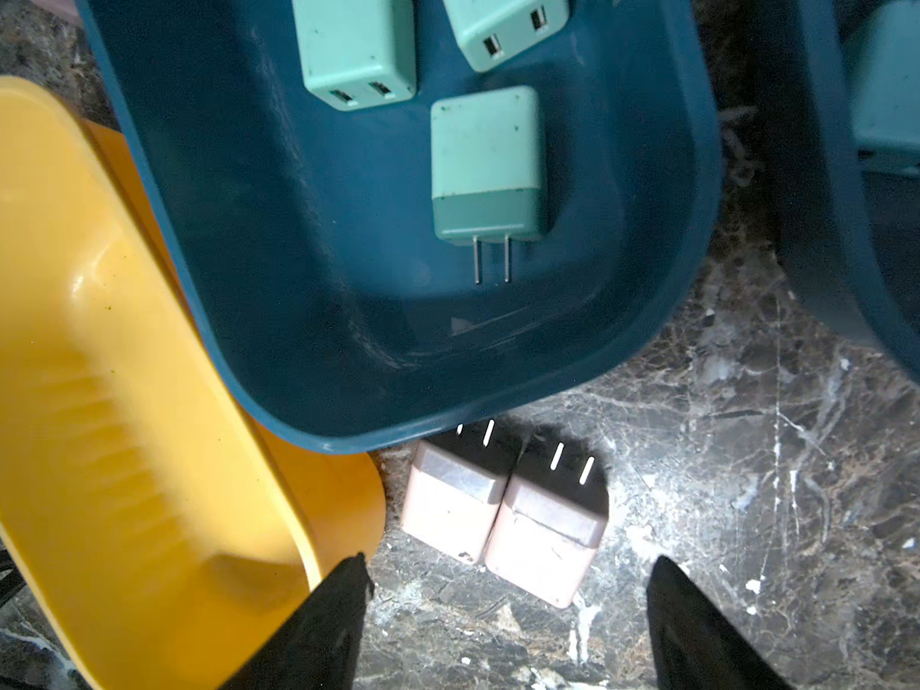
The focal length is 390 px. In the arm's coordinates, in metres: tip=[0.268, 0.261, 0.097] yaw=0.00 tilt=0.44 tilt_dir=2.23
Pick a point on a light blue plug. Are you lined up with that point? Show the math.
Light blue plug: at (356, 39)
Going straight down, the gripper lands at: (556, 446)
Offset right in the image ≈ -0.073 m
Offset up in the image ≈ 0.152 m
Image right, in the arm's axes = (cos(yaw), sin(yaw)) = (cos(0.00), sin(0.00)) = (1.000, 0.000)
Image up, in the arm's axes = (-sin(yaw), cos(yaw)) = (0.000, 1.000)
Move = offset right · image right + offset up · image up = -0.073 · (1.000, 0.000) + 0.152 · (0.000, 1.000) = (-0.073, 0.152) m
Goal = tip + move = (0.268, 0.261) + (-0.073, 0.152) = (0.195, 0.413) m
Length of the move = √((-0.073)² + 0.152²) = 0.169 m
Lined up (within 0.02 m)? 0.169 ≥ 0.02, so no
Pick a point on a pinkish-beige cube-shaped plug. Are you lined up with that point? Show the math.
Pinkish-beige cube-shaped plug: at (464, 461)
Going straight down, the gripper lands at: (556, 446)
Offset right in the image ≈ -0.034 m
Offset up in the image ≈ 0.000 m
Image right, in the arm's axes = (cos(yaw), sin(yaw)) = (cos(0.00), sin(0.00)) = (1.000, 0.000)
Image up, in the arm's axes = (-sin(yaw), cos(yaw)) = (0.000, 1.000)
Move = offset right · image right + offset up · image up = -0.034 · (1.000, 0.000) + 0.000 · (0.000, 1.000) = (-0.034, 0.000) m
Goal = tip + move = (0.268, 0.261) + (-0.034, 0.000) = (0.234, 0.261) m
Length of the move = √((-0.034)² + 0.000²) = 0.034 m
Lined up (within 0.02 m)? 0.034 ≥ 0.02, so no
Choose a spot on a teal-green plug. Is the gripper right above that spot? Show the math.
Teal-green plug: at (487, 127)
Going straight down, the gripper lands at: (556, 446)
Offset right in the image ≈ -0.021 m
Offset up in the image ≈ 0.118 m
Image right, in the arm's axes = (cos(yaw), sin(yaw)) = (cos(0.00), sin(0.00)) = (1.000, 0.000)
Image up, in the arm's axes = (-sin(yaw), cos(yaw)) = (0.000, 1.000)
Move = offset right · image right + offset up · image up = -0.021 · (1.000, 0.000) + 0.118 · (0.000, 1.000) = (-0.021, 0.118) m
Goal = tip + move = (0.268, 0.261) + (-0.021, 0.118) = (0.247, 0.379) m
Length of the move = √((-0.021)² + 0.118²) = 0.120 m
Lined up (within 0.02 m)? 0.120 ≥ 0.02, so no
